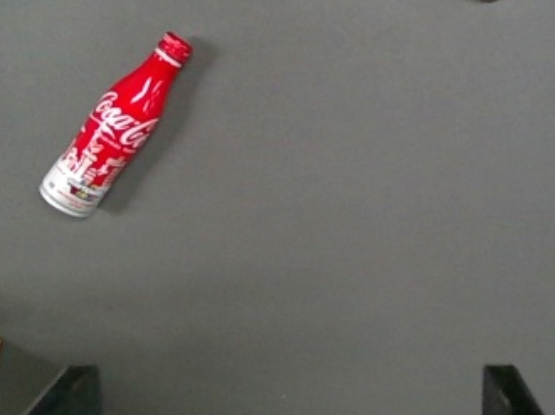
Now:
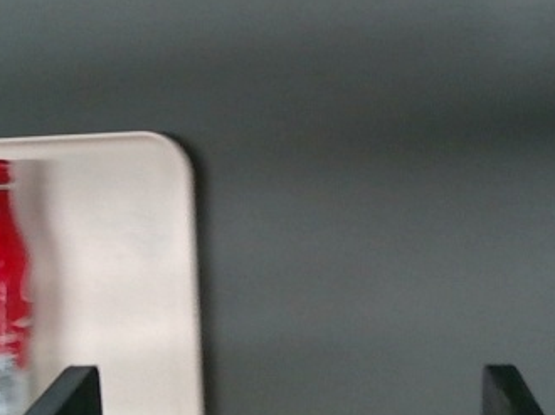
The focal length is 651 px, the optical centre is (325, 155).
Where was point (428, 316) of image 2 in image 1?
[142, 18]
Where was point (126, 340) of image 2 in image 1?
out of view
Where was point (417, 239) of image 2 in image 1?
out of view
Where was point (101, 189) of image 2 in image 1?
out of view
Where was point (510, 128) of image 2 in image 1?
out of view
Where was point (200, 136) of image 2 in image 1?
out of view
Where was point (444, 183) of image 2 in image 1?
out of view
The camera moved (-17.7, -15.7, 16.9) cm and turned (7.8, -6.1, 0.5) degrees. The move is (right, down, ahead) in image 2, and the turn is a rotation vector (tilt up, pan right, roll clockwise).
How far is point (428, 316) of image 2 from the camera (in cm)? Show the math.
Same point in image 1: (142, 18)
Lens distortion: small
Corrected for the turn = (142, 18) rotated by (-7.8, 6.1, -0.5) degrees = (217, 112)
Disparity in x = 217 − 428 = -211 px
Pixels from centre = 217 − 325 = -108 px
Depth = (focal length × move right − pixels from centre × move ahead) ÷ disparity = (651 × (-17.7) − (-108) × 16.9) ÷ (-211) = (-11522.7 − (-1825.2)) ÷ (-211) = -9697.5 ÷ (-211) = 46.0 cm
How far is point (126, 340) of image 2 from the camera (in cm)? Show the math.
Same point in image 1: out of view, so can't triangulate
Depth ≈ 46.9 cm
